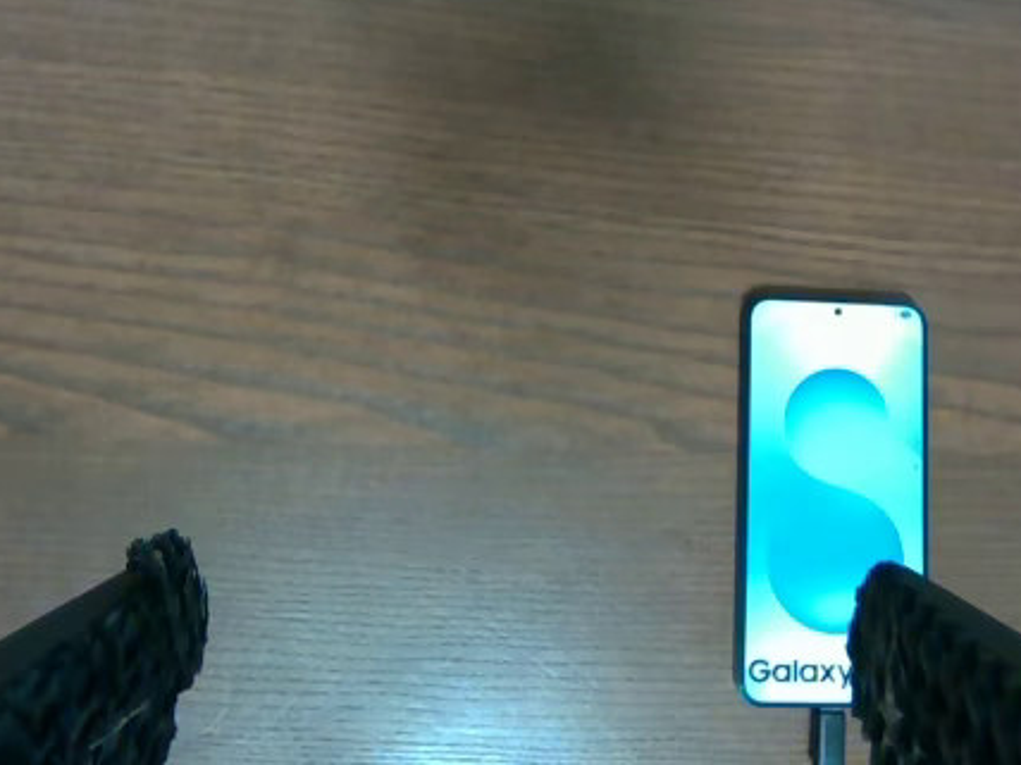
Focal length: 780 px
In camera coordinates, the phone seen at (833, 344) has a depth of 0.31 m.
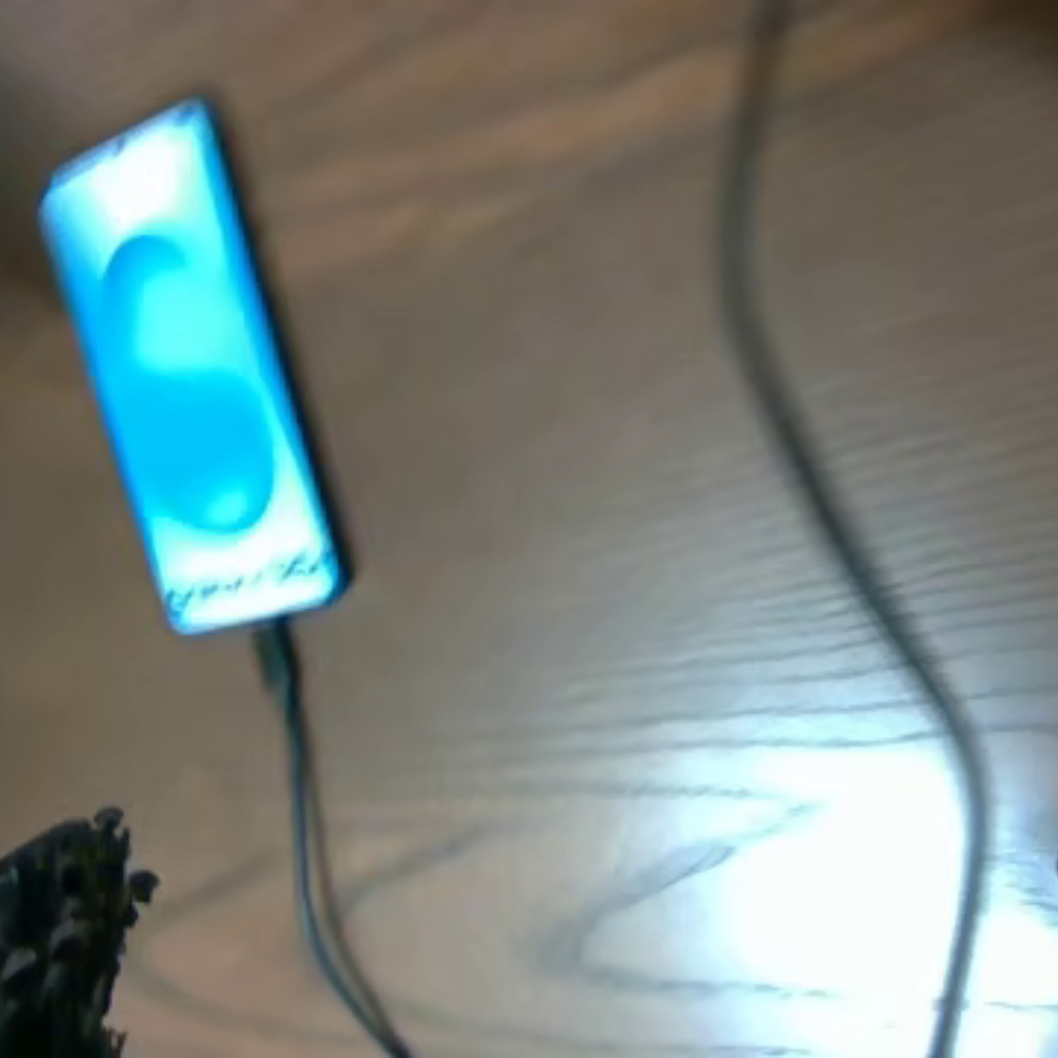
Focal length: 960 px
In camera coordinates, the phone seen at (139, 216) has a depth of 0.30 m.
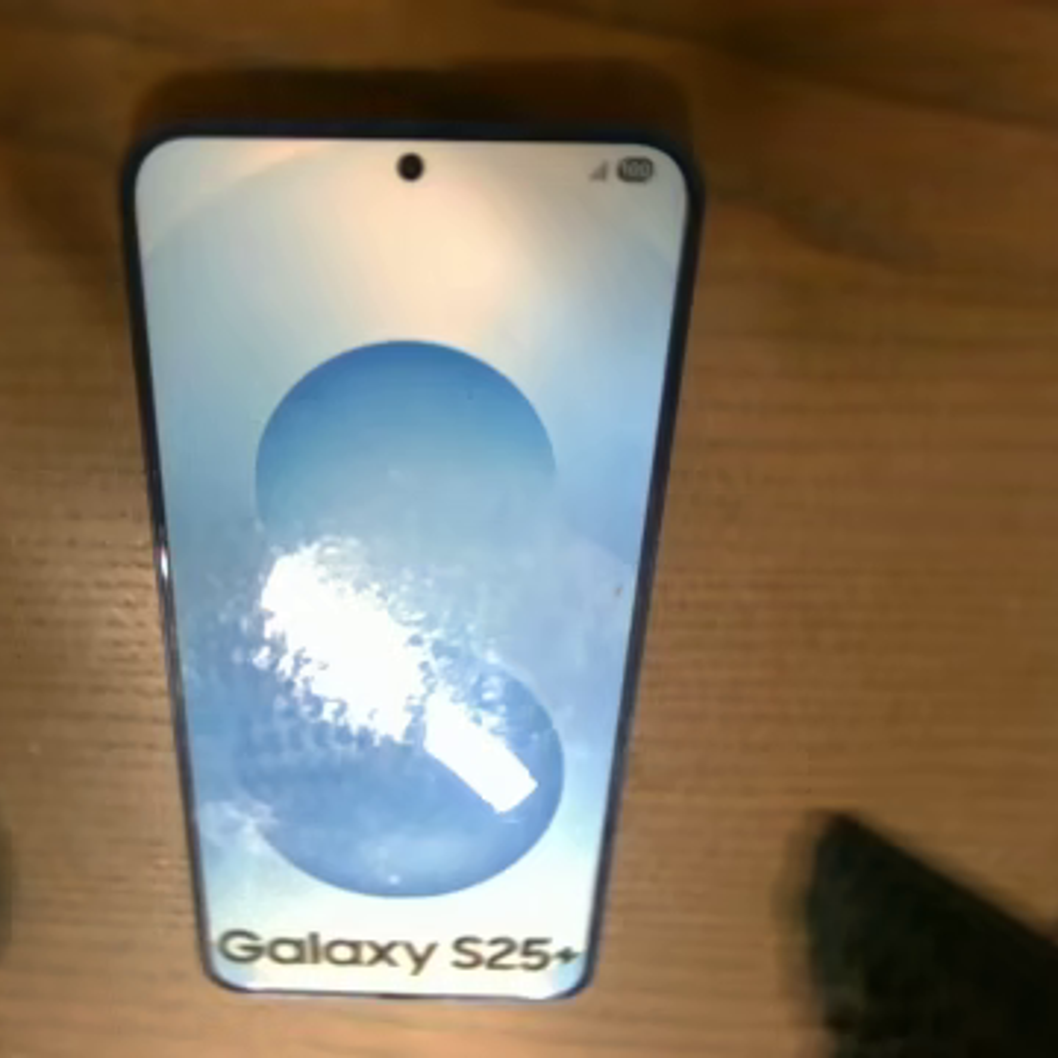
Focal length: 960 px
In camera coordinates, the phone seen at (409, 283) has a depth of 0.13 m.
